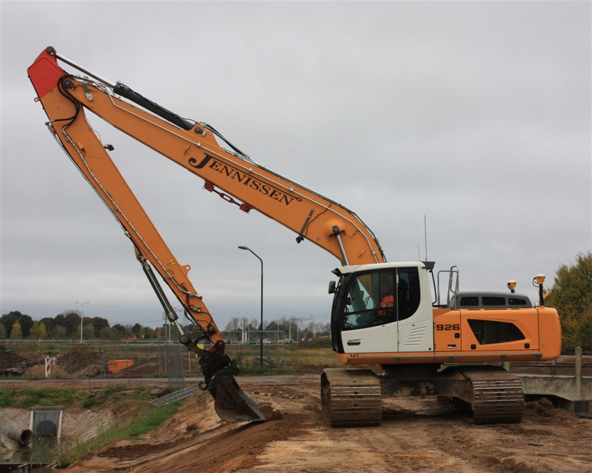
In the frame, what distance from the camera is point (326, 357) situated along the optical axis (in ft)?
158

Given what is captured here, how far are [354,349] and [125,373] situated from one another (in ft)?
85.4

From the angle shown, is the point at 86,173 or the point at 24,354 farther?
the point at 24,354

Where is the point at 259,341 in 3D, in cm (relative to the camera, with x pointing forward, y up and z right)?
(4331, -672, -234)

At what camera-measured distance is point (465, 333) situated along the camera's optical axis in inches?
538

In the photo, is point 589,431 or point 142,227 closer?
point 589,431

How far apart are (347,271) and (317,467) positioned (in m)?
4.95

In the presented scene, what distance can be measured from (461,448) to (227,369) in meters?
5.43

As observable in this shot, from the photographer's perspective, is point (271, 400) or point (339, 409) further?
point (271, 400)

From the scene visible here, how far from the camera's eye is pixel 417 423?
14.5m

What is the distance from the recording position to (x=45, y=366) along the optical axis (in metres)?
35.8

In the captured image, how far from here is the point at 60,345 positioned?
158ft

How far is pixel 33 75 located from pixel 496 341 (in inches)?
445

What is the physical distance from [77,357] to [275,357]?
15072 millimetres

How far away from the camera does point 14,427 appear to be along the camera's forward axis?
2627 centimetres

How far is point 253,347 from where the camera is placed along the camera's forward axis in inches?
1567

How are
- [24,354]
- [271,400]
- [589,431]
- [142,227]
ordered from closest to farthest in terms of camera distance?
[589,431]
[142,227]
[271,400]
[24,354]

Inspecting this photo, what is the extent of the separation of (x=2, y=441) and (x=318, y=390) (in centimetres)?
1134

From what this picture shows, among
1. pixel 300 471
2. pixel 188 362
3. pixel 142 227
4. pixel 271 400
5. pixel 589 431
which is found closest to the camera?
pixel 300 471

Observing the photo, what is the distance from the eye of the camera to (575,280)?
1758 inches

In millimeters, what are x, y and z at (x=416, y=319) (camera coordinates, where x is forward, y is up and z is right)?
(13516, -1643, 2402)

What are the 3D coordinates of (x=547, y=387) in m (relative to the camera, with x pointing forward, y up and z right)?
(18.03, -4.01, 6.67)

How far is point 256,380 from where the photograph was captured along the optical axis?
30734mm
